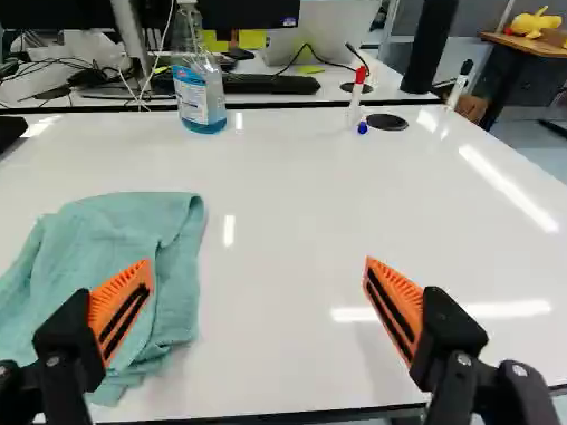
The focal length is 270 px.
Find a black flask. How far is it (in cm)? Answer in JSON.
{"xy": [432, 32], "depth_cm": 62.9}
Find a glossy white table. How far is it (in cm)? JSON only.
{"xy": [334, 209], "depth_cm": 36.3}
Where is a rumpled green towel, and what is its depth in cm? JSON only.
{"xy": [111, 253], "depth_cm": 24.4}
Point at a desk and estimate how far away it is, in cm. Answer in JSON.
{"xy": [294, 100], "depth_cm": 67.8}
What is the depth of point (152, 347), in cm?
20.8
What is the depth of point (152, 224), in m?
0.30
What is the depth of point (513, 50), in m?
1.62
